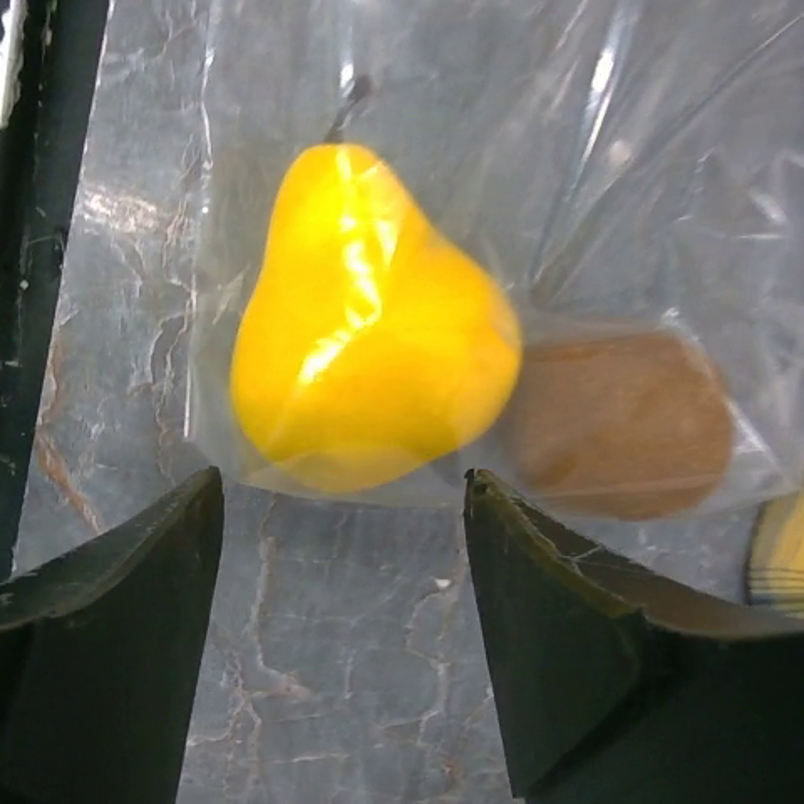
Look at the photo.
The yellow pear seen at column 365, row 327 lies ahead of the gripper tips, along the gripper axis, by 0.9 in.
